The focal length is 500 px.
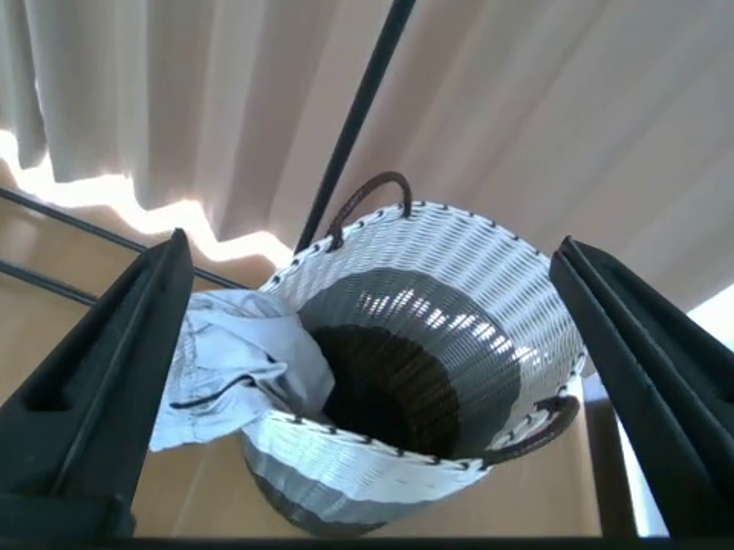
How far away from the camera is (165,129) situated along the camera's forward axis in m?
0.908

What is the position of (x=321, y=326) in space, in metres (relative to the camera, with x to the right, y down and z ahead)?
(-0.078, 0.089, 0.865)

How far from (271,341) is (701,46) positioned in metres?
0.744

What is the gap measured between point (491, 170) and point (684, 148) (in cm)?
31.7

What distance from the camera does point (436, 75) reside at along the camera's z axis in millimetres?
798

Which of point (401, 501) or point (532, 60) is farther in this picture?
point (532, 60)

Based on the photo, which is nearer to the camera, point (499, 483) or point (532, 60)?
point (532, 60)

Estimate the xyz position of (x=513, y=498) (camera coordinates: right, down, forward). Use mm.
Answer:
(290, 446, 1001)

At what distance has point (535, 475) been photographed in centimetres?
105.1

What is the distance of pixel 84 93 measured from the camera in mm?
860

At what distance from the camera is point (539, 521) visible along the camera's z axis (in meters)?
0.991

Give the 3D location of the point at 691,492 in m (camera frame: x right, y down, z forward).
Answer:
(0.080, 0.054, 0.126)

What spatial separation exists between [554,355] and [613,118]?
41.2 cm

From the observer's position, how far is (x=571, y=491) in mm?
1063

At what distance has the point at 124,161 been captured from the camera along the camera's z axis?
38.79 inches

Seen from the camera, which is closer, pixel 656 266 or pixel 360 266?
pixel 360 266

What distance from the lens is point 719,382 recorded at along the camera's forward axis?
0.142 metres

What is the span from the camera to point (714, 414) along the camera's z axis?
129 millimetres

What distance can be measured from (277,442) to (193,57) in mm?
622

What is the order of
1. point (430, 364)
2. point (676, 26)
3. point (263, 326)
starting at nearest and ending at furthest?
point (263, 326)
point (676, 26)
point (430, 364)

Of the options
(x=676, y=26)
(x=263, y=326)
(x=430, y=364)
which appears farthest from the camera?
(x=430, y=364)

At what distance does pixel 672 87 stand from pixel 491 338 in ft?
1.570

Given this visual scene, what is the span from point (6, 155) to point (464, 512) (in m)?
1.145
